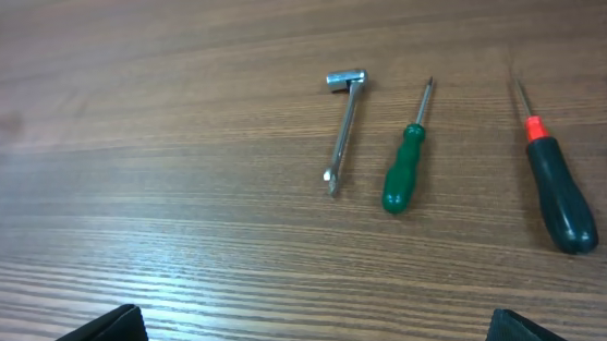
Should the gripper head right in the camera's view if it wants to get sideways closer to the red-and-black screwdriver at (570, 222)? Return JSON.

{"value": "yes"}

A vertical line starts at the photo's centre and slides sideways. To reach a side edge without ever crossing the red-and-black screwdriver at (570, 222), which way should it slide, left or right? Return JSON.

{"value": "left"}

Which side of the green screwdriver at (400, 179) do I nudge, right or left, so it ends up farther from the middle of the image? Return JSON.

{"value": "left"}

